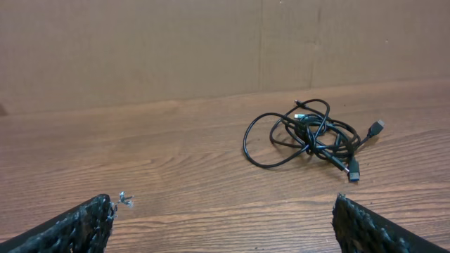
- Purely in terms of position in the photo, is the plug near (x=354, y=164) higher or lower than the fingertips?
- In the photo, the plug near (x=354, y=164) appears higher than the fingertips.
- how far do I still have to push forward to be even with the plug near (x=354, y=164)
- Approx. 212 millimetres.
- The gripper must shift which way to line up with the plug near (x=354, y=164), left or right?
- The plug near (x=354, y=164)? right.
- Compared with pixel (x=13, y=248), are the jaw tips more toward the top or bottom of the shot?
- The jaw tips are closer to the top edge than pixel (x=13, y=248).
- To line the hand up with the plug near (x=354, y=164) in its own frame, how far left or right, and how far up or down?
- It's 194 millimetres to the right and 130 millimetres down.
